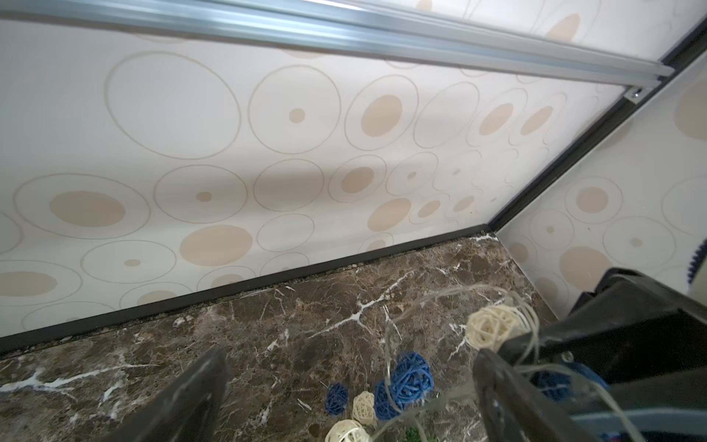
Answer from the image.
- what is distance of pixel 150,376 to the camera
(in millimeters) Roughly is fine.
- 363 mm.
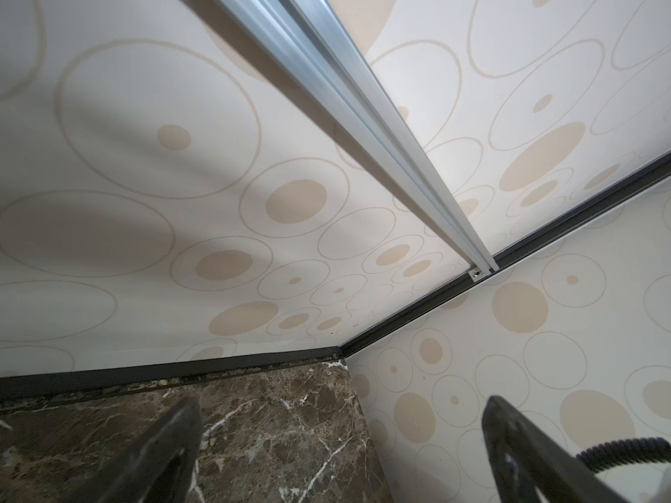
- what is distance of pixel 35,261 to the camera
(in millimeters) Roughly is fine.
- 215 mm.
